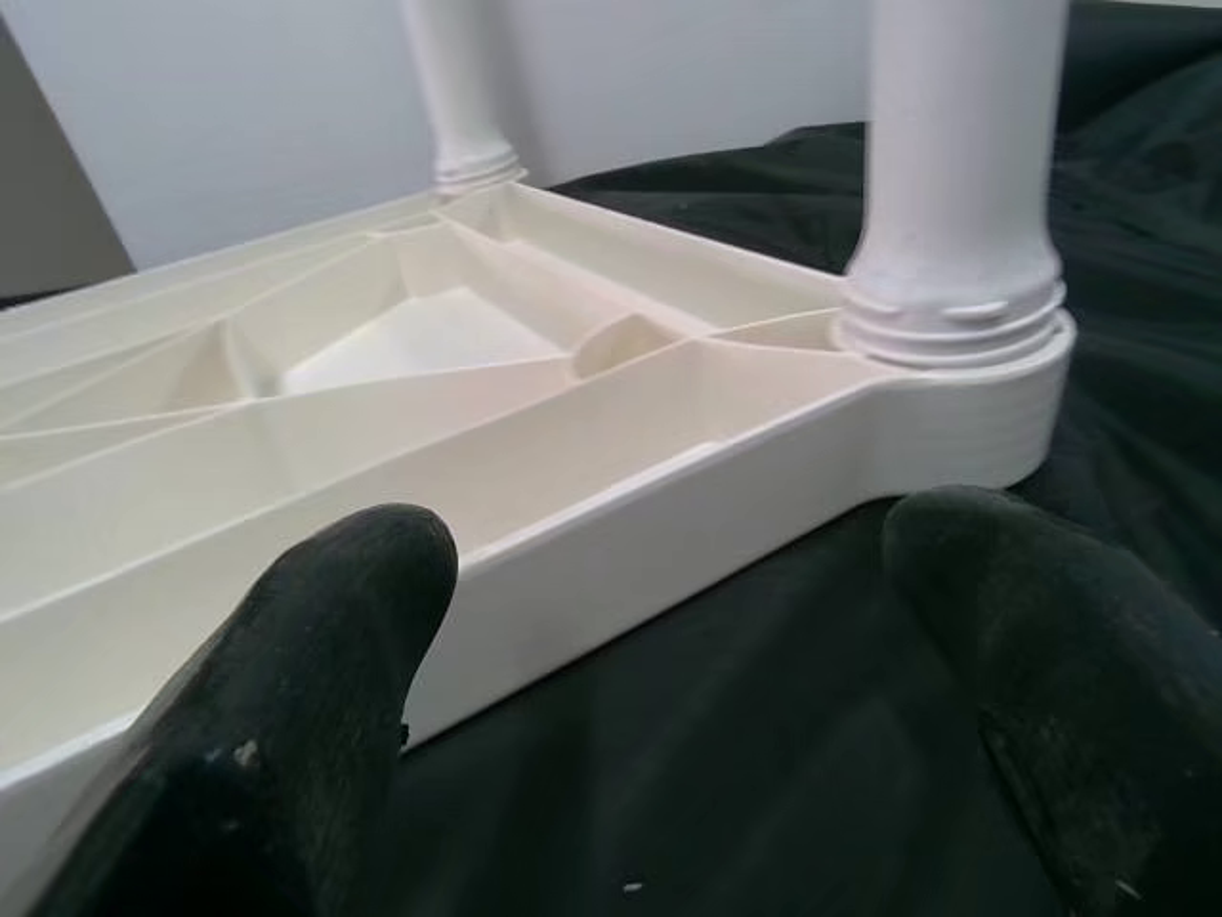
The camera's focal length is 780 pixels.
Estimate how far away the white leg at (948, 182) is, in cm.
14.6
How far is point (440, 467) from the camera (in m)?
0.167
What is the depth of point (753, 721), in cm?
13.4
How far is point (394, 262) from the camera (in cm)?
35.2
